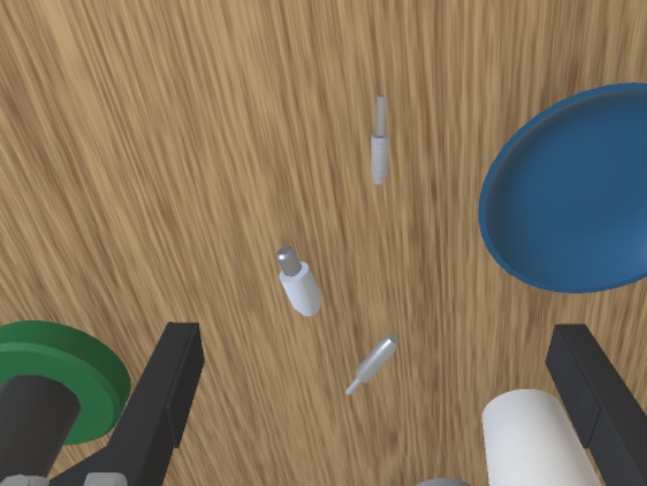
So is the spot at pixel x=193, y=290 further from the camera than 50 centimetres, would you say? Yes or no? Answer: No.
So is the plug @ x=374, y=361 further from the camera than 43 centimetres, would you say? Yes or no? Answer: No.
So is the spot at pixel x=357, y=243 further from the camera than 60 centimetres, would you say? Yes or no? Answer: No.
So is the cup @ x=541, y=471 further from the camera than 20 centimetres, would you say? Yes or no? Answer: Yes.
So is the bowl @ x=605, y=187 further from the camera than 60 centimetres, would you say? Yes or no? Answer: No.
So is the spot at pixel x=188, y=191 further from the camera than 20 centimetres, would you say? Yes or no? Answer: Yes.
